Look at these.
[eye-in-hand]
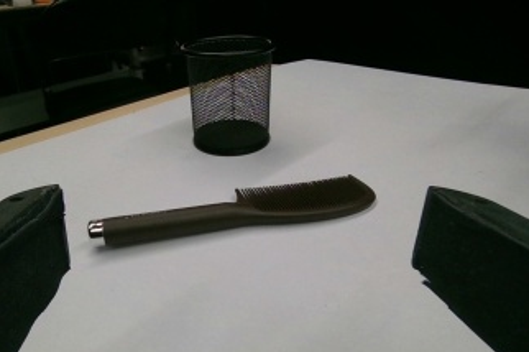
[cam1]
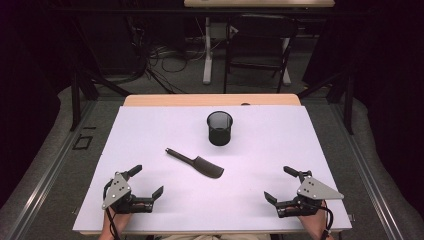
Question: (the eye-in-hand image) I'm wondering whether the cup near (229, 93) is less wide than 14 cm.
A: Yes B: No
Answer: A

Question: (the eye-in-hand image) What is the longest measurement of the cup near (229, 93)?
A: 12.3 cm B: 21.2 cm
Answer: A

